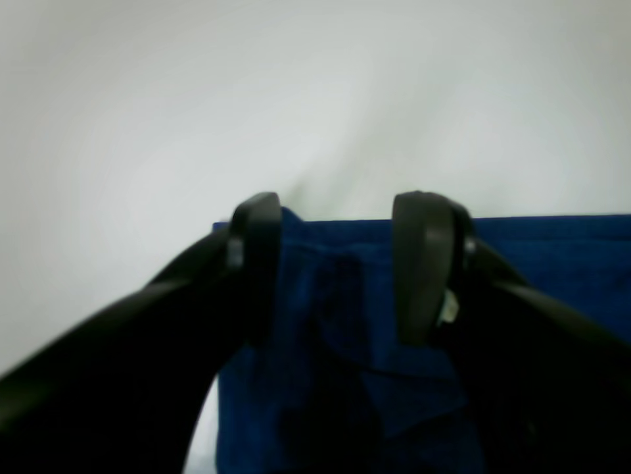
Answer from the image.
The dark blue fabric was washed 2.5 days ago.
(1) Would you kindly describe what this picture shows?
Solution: Two dark, blurry gripper fingers are held over a rumpled dark blue cloth lying on a plain, pale surface.
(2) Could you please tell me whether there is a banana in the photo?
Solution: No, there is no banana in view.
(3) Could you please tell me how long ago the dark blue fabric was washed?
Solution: 2.5 days ago
(4) How far back from the lens is the point at pixel 343,263? I need it in inches. No need to be exact. Reply in plain English.
Solution: 6 inches, roughly.
(5) What's the distance to the spot at 196,226 from the camera position? I need it in inches. No need to be exact. Reply in plain English.
Solution: 6 inches, roughly.
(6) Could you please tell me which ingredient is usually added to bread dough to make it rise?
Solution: Yeast
